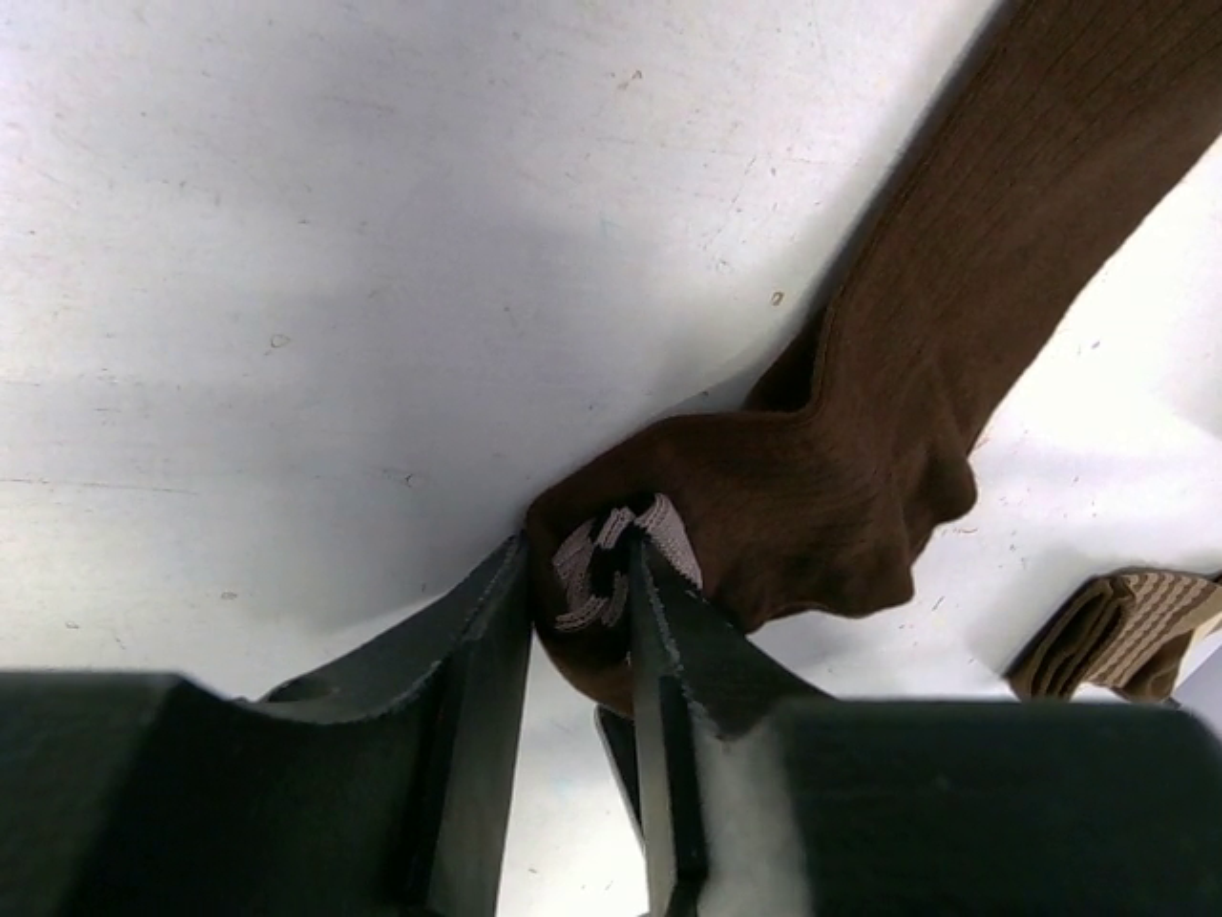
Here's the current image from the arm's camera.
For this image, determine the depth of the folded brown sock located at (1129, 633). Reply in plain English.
Seen from the camera, the folded brown sock located at (1129, 633) lies at a depth of 38.4 cm.
